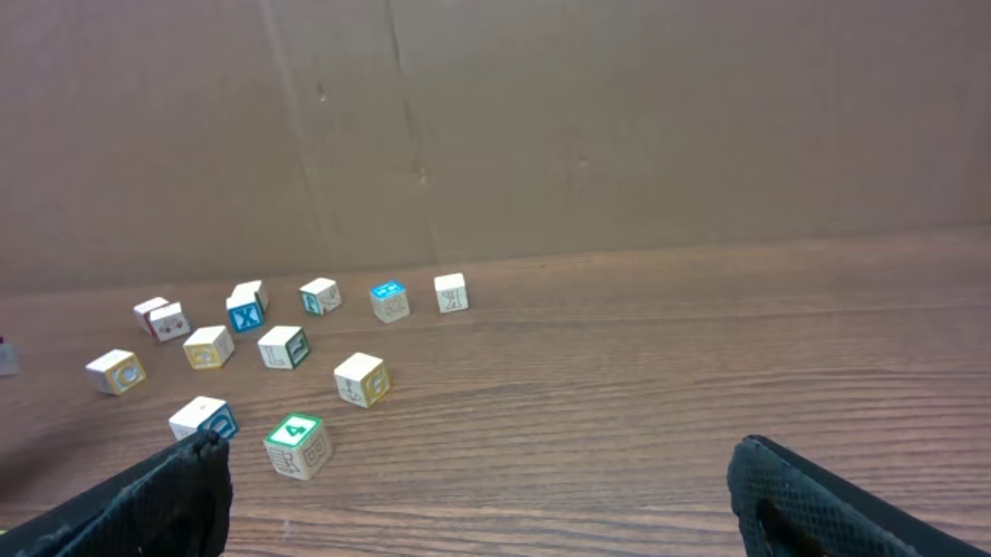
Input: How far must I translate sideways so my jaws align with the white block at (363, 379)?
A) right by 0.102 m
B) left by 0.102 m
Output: B
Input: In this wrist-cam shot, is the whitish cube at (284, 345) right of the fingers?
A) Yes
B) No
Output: B
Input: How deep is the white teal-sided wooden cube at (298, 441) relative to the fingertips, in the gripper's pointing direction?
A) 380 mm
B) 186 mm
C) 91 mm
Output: B
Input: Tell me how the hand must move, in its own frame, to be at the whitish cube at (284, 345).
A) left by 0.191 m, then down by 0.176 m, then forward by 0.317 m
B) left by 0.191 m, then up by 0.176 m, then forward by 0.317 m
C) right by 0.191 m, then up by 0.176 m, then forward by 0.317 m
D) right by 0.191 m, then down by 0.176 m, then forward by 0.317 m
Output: A
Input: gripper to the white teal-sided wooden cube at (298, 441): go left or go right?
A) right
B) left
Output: B
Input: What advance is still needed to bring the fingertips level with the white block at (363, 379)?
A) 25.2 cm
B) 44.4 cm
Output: A
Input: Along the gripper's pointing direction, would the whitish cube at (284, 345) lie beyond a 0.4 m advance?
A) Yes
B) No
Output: B
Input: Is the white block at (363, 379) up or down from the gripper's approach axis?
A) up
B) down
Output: B
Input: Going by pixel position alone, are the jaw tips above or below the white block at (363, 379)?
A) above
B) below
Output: B
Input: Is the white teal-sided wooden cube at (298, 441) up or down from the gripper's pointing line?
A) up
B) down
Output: B
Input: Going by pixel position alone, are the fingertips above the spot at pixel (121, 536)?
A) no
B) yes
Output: B
